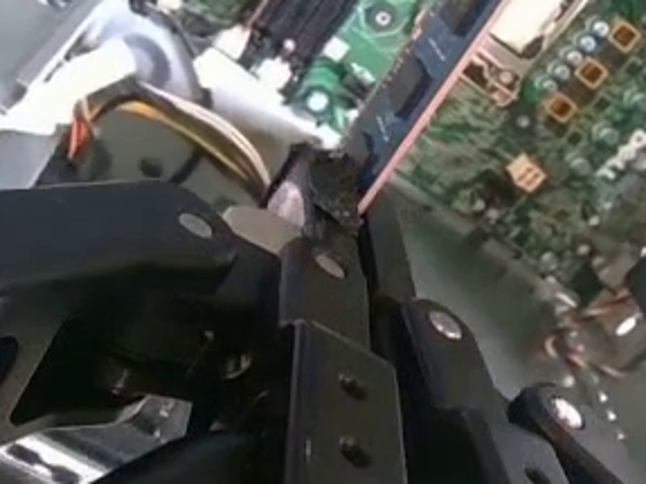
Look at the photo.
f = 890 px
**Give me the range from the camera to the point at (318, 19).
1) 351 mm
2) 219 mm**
1

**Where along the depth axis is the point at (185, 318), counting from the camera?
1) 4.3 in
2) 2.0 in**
1

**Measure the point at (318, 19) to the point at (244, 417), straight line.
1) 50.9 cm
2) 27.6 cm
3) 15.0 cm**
2

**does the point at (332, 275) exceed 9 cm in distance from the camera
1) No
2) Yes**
2

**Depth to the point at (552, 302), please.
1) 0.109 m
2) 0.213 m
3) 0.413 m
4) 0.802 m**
3

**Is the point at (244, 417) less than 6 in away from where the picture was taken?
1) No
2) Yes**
2

